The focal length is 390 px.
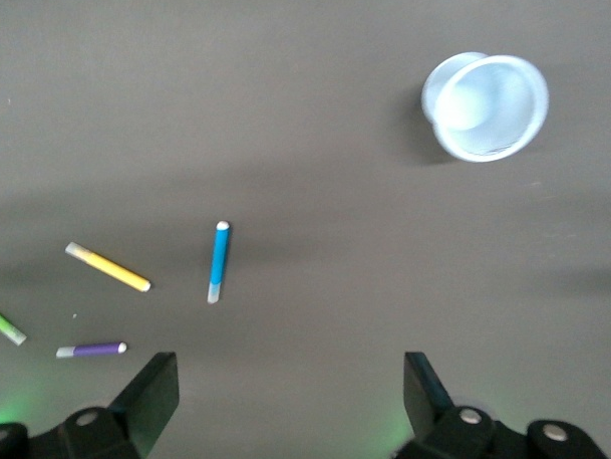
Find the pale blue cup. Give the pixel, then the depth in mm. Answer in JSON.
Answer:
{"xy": [485, 105], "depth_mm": 419}

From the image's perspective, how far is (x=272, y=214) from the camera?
20.36 inches

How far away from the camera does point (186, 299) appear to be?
0.599 metres

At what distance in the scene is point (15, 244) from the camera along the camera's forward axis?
0.598 metres

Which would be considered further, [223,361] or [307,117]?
[223,361]

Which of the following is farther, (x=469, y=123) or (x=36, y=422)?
(x=36, y=422)

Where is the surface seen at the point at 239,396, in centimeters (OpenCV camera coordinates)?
(-11.6, 29.1, 67.7)

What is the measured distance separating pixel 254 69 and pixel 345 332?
386mm

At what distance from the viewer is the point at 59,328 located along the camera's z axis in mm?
665

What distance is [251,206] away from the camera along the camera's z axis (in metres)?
0.516

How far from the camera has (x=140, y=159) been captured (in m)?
0.508

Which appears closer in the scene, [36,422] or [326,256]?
[326,256]

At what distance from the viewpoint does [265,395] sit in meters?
0.667

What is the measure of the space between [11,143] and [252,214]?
34.1 centimetres

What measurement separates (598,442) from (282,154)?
0.673 meters

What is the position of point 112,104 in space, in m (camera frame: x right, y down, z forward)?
(-0.240, -0.155, 0.481)

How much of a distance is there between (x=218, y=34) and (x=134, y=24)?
0.098 metres

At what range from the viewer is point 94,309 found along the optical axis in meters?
0.634
